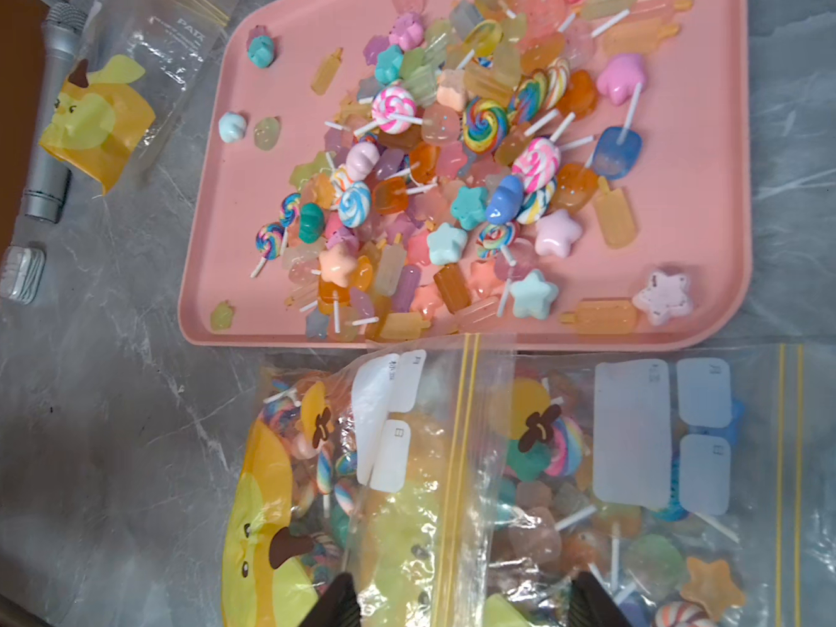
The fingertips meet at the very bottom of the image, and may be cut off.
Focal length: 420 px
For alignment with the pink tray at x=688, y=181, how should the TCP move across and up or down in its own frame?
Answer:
right by 10.4 centimetres, up by 6.7 centimetres
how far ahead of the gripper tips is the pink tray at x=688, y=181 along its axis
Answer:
14.9 centimetres
